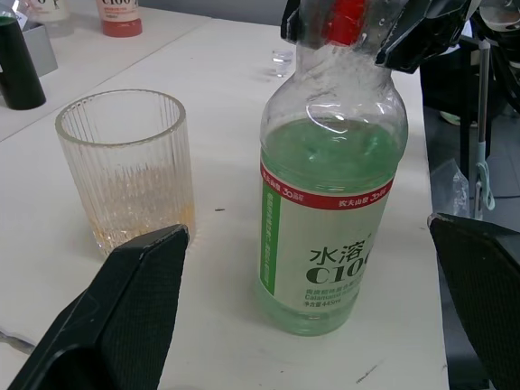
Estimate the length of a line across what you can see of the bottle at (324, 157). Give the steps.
Physical span ≈ 5.7 cm
Edges: (261, 156), (399, 160)
Apparent span = sqrt((399 - 261)^2 + (160 - 156)^2) = 138 px
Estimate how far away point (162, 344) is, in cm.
7.8
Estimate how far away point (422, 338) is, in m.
0.202
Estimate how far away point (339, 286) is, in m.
0.176
